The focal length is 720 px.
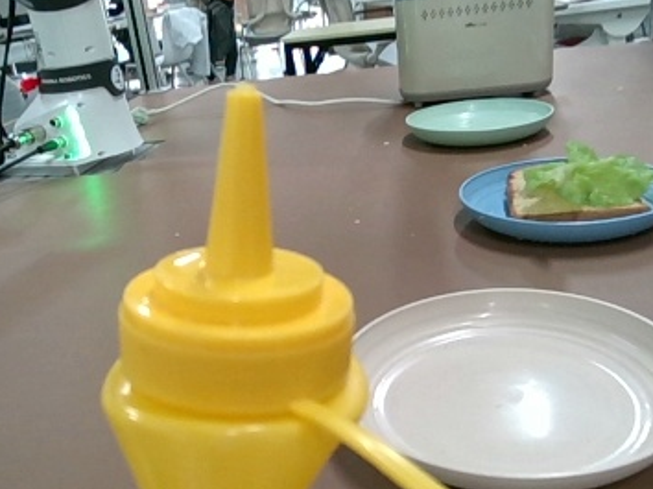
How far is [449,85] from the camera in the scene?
1205 millimetres

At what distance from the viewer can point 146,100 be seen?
1.631m

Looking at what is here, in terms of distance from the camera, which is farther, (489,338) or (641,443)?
(489,338)

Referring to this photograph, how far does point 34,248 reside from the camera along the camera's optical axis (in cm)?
75.9

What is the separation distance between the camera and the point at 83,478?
0.385 m

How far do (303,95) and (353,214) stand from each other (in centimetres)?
77.5

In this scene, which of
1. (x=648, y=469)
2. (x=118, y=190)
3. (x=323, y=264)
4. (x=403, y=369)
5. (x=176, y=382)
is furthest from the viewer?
(x=118, y=190)

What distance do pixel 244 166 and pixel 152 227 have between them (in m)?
0.696

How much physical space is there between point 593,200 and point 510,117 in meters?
0.417

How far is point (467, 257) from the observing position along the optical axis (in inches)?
24.53

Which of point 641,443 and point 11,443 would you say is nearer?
point 641,443

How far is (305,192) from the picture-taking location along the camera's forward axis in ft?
2.781

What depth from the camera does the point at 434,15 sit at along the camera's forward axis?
116.8cm

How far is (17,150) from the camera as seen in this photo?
1093 mm

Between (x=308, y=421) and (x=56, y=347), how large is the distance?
18.95 inches

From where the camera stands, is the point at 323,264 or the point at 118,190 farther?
the point at 118,190

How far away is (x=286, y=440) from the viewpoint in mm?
102

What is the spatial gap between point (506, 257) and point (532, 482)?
1.049 ft

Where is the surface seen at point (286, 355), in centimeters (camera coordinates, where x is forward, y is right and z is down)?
(10.3, -0.6, 1.6)

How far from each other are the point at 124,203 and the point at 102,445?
0.513 m

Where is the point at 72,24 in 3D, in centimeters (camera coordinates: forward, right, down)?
(105.6, -37.4, -32.2)

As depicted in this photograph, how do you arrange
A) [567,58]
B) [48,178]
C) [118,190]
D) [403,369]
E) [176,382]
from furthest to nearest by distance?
[567,58], [48,178], [118,190], [403,369], [176,382]

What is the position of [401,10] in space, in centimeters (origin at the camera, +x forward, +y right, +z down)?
(118.5, 11.8, -37.5)
